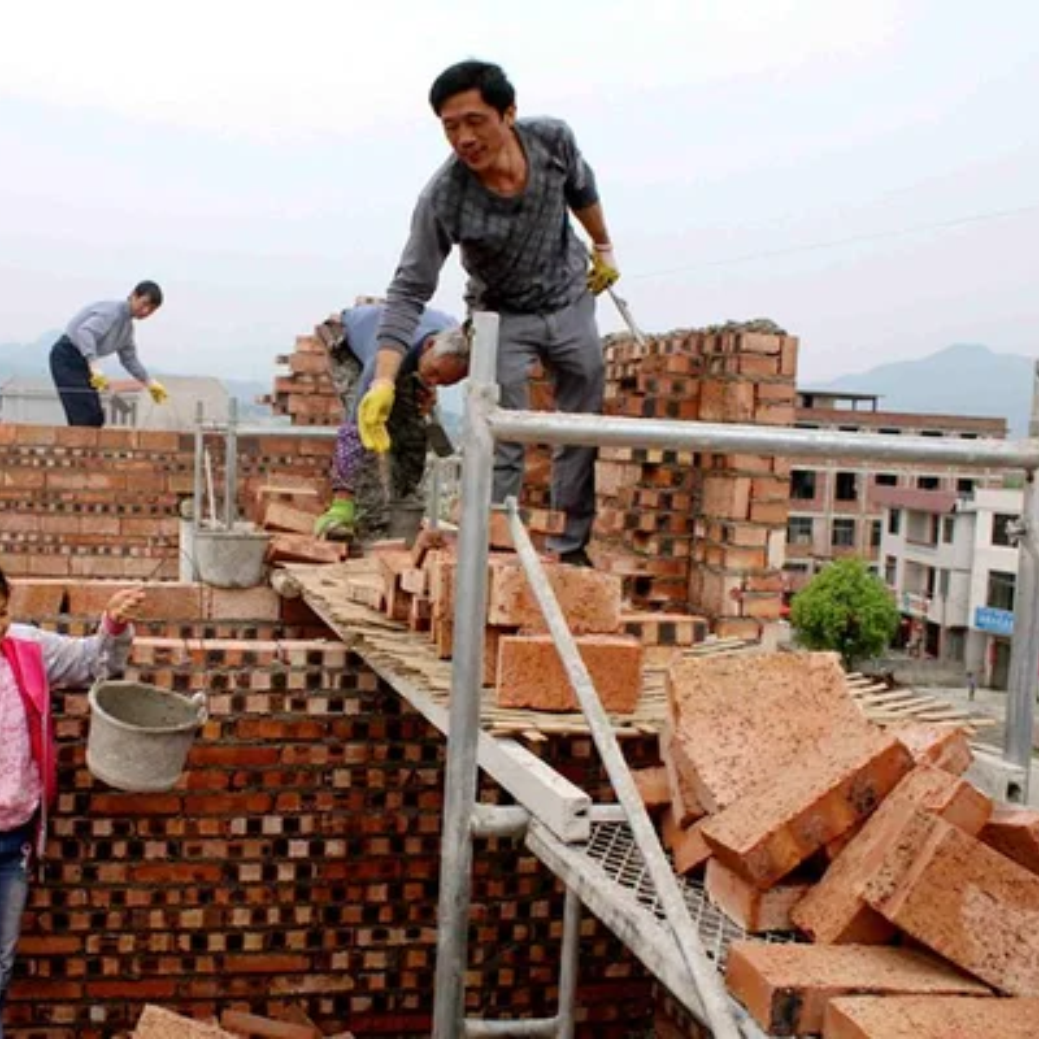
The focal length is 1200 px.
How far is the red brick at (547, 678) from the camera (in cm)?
291.6
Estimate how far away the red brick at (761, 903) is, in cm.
206.6
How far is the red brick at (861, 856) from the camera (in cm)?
196.9
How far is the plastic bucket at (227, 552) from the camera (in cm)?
570.3
